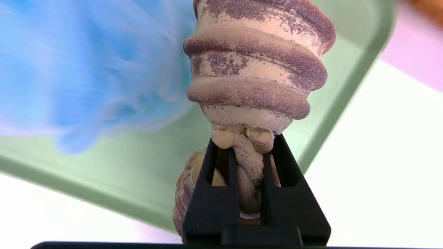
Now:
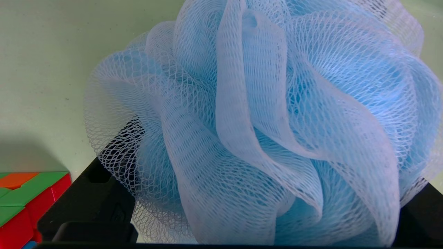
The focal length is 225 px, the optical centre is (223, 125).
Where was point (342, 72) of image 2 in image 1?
out of view
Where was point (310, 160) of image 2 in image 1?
out of view
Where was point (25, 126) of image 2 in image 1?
out of view
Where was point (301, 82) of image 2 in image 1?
out of view
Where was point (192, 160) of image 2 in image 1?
out of view
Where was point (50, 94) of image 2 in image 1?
out of view
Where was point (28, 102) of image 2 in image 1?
out of view
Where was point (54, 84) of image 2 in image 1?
out of view
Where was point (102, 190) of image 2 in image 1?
on the gripper
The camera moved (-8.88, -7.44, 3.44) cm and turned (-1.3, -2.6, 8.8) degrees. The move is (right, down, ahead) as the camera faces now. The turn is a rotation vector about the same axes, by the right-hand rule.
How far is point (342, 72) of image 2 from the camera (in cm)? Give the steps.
Same point in image 1: out of view, so can't triangulate
Estimated depth ≈ 6.4 cm
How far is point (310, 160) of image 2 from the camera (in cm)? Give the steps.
Same point in image 1: out of view, so can't triangulate
Estimated depth ≈ 6.0 cm
